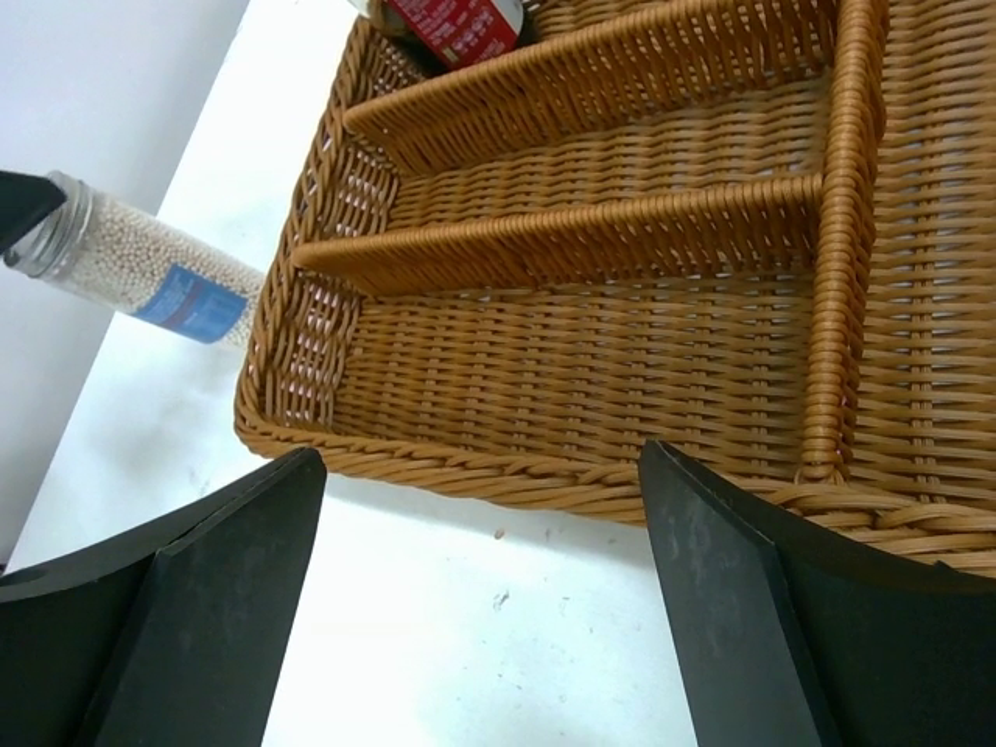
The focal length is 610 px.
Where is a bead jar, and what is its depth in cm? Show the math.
Location: (98, 248)
Endpoints: (120, 311), (161, 223)
Span in the image = sqrt((161 - 120)^2 + (311 - 223)^2) = 97 px
Actual span ≈ 5.5 cm
Depth = focal length * actual span / span in the image = 610 * 5.5 / 97 = 34.6 cm
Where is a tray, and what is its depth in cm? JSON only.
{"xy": [520, 397], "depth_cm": 27.5}
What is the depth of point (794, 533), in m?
0.088
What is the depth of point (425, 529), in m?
0.292
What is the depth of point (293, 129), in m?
0.504
